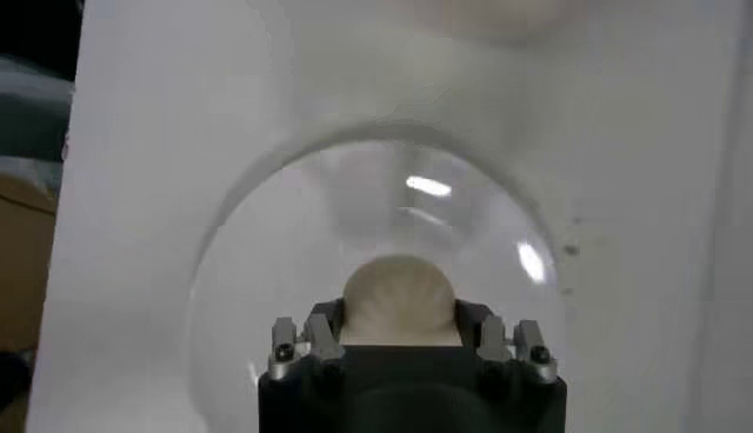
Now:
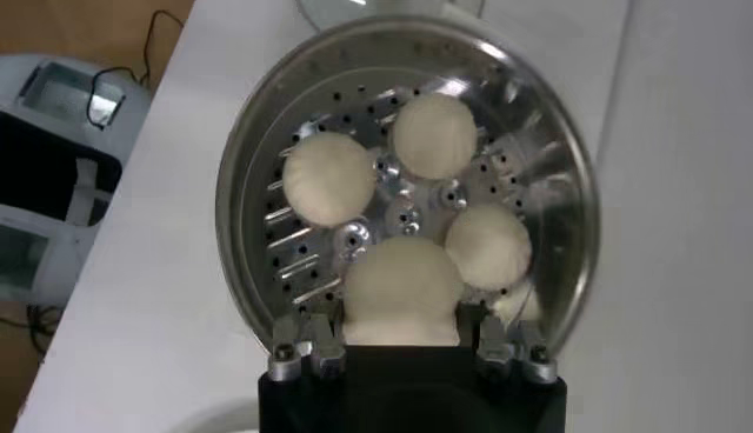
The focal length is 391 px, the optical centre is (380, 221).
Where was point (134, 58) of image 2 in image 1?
out of view
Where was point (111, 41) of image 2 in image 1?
out of view
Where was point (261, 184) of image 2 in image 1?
out of view
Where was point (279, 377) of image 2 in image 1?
on the gripper
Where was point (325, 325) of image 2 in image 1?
on the gripper
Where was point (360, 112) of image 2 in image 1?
out of view
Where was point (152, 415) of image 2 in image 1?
[227, 150]
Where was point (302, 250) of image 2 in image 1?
out of view
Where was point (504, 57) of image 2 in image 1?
out of view
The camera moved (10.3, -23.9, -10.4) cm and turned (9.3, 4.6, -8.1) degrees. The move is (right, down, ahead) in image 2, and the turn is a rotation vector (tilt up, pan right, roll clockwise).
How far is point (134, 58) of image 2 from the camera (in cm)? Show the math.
Same point in image 1: out of view, so can't triangulate
Estimated depth ≈ 114.0 cm
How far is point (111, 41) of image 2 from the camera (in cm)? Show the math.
Same point in image 1: out of view, so can't triangulate
Estimated depth ≈ 113.2 cm
